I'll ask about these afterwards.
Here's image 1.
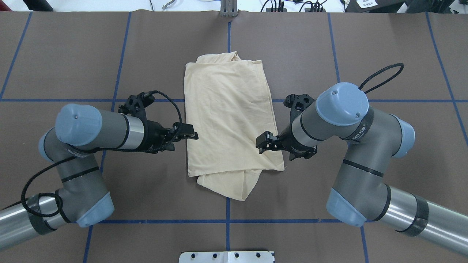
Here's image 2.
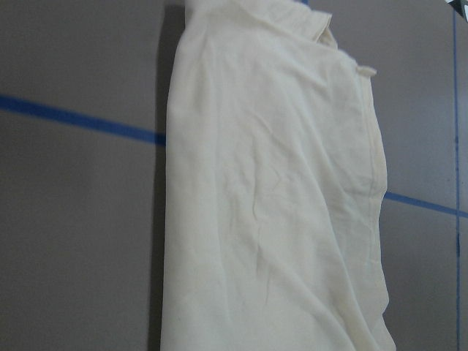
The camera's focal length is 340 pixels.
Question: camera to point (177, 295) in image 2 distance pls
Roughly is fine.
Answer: 236 millimetres

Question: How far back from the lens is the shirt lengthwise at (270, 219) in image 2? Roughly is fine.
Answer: 300 millimetres

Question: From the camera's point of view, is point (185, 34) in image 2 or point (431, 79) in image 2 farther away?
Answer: point (431, 79) in image 2

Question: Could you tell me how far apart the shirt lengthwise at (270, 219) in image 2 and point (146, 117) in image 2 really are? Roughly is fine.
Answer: 135 millimetres

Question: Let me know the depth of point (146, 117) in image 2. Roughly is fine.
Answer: 252 millimetres

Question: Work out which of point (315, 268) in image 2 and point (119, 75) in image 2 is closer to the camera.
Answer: point (119, 75) in image 2

